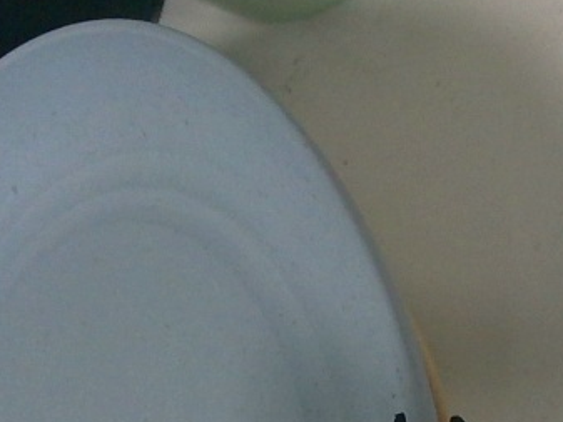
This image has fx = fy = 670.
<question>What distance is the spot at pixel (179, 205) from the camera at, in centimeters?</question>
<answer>It's roughly 15.7 centimeters from the lens.</answer>
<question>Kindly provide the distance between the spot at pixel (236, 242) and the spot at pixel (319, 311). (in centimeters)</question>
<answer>About 2.8 centimeters.</answer>
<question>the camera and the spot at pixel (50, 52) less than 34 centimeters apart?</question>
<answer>yes</answer>
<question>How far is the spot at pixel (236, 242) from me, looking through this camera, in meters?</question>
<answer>About 0.144 meters from the camera.</answer>
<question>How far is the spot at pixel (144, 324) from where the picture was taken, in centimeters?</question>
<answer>About 15.8 centimeters.</answer>
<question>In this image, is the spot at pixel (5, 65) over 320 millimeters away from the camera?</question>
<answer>no</answer>
